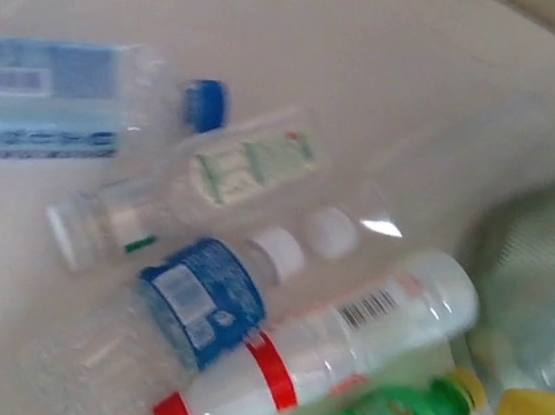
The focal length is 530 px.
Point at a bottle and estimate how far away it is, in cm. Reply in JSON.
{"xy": [313, 354], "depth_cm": 29.4}
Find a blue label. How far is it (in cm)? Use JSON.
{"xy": [205, 300], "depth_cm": 26.6}
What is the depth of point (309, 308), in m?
0.31
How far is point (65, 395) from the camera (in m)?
0.27
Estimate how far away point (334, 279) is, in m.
0.36
